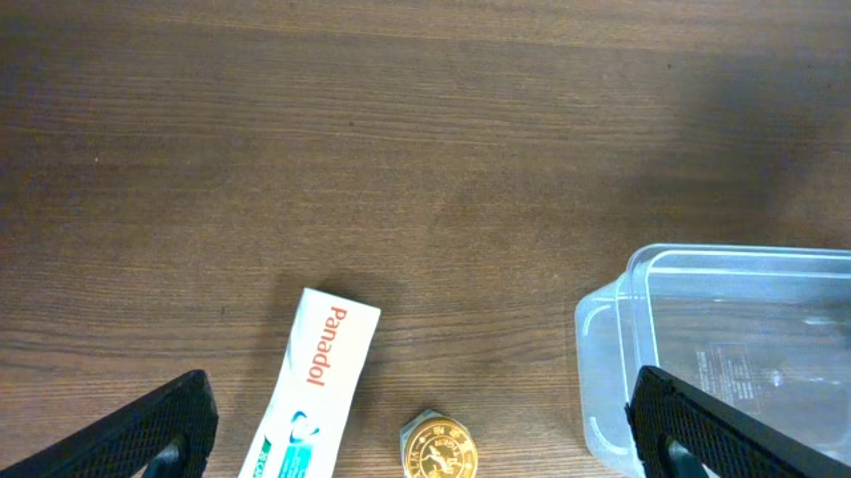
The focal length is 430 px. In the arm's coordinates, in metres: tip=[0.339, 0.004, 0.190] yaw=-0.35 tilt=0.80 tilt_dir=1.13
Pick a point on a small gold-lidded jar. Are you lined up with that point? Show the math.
Small gold-lidded jar: pixel (439, 446)
Going straight down, the gripper lands at: (397, 391)
Offset right in the picture ≈ 0.022 m
Offset up in the picture ≈ -0.027 m
Picture right, in the arm's axes = (cos(yaw), sin(yaw)) = (cos(-0.35), sin(-0.35)) = (0.939, -0.343)
Picture up, in the arm's axes = (-sin(yaw), cos(yaw)) = (0.343, 0.939)
Move = offset right * picture right + offset up * picture up = 0.022 * (0.939, -0.343) + (-0.027) * (0.343, 0.939) = (0.011, -0.033) m
Goal = tip + move = (0.339, 0.004) + (0.011, -0.033) = (0.350, -0.029) m
Length of the move = sqrt(0.011^2 + (-0.033)^2) = 0.035 m
Lined up (within 0.02 m)? 0.035 >= 0.02, so no
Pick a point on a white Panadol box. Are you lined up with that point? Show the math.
White Panadol box: pixel (299, 432)
Going straight down, the gripper lands at: (397, 391)
Offset right in the picture ≈ -0.056 m
Offset up in the picture ≈ -0.022 m
Picture right, in the arm's axes = (cos(yaw), sin(yaw)) = (cos(-0.35), sin(-0.35)) = (0.939, -0.343)
Picture up, in the arm's axes = (-sin(yaw), cos(yaw)) = (0.343, 0.939)
Move = offset right * picture right + offset up * picture up = -0.056 * (0.939, -0.343) + (-0.022) * (0.343, 0.939) = (-0.060, -0.001) m
Goal = tip + move = (0.339, 0.004) + (-0.060, -0.001) = (0.279, 0.003) m
Length of the move = sqrt((-0.060)^2 + (-0.001)^2) = 0.060 m
Lined up (within 0.02 m)? 0.060 >= 0.02, so no
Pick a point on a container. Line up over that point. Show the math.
Container: pixel (728, 314)
Going straight down, the gripper lands at: (397, 391)
Offset right in the picture ≈ 0.248 m
Offset up in the picture ≈ 0.056 m
Picture right, in the arm's axes = (cos(yaw), sin(yaw)) = (cos(-0.35), sin(-0.35)) = (0.939, -0.343)
Picture up, in the arm's axes = (-sin(yaw), cos(yaw)) = (0.343, 0.939)
Move = offset right * picture right + offset up * picture up = 0.248 * (0.939, -0.343) + 0.056 * (0.343, 0.939) = (0.252, -0.032) m
Goal = tip + move = (0.339, 0.004) + (0.252, -0.032) = (0.591, -0.028) m
Length of the move = sqrt(0.252^2 + (-0.032)^2) = 0.254 m
Lined up already (within 0.02 m)? 0.254 >= 0.02, so no
